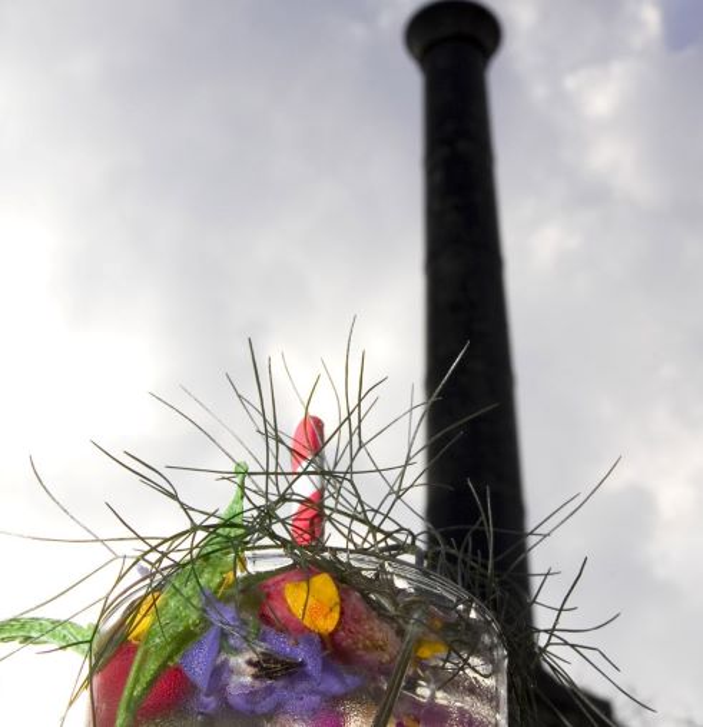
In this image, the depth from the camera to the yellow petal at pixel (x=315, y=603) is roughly 33.0 centimeters.
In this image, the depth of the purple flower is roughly 32.3 centimeters.
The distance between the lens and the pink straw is 37.8 centimeters.
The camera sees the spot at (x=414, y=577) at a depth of 34.7 centimeters.
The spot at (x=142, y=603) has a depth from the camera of 34.5 centimeters.
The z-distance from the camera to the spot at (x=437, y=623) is 33.9 centimeters.
